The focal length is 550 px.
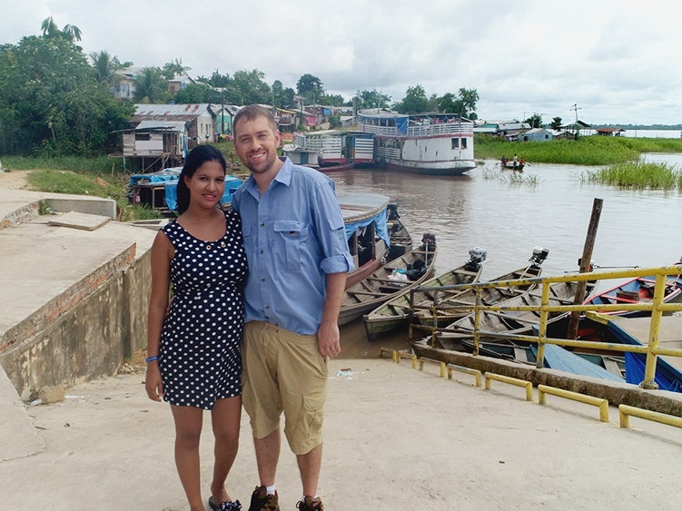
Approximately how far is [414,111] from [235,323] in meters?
73.6

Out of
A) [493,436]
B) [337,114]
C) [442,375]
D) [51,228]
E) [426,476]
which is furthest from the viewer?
[337,114]

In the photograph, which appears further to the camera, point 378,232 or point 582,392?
point 378,232

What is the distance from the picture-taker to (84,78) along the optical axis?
27471 mm

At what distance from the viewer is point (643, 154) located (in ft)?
194

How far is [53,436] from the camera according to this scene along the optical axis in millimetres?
3037

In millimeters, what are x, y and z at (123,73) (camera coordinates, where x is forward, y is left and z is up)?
(49428, 20019, 16766)

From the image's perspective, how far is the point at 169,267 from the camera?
220 centimetres

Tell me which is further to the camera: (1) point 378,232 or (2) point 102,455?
(1) point 378,232

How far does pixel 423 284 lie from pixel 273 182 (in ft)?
31.3

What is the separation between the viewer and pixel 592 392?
4487 mm

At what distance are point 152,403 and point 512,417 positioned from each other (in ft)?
8.69

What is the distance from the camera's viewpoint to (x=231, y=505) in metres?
2.32

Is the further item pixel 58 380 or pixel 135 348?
pixel 135 348

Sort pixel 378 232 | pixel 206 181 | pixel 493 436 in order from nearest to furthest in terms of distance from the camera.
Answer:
pixel 206 181, pixel 493 436, pixel 378 232

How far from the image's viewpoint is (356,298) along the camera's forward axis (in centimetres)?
1131

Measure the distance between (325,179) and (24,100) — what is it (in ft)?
95.4

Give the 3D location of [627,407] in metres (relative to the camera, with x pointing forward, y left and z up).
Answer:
(3.50, -1.75, -0.93)

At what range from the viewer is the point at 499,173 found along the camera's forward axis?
4219cm

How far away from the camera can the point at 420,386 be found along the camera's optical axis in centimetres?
547

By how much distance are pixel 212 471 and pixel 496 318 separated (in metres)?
7.16

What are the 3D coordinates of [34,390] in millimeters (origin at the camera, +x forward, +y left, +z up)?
(4006, 2322, -1024)

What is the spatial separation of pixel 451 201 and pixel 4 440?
94.9 feet
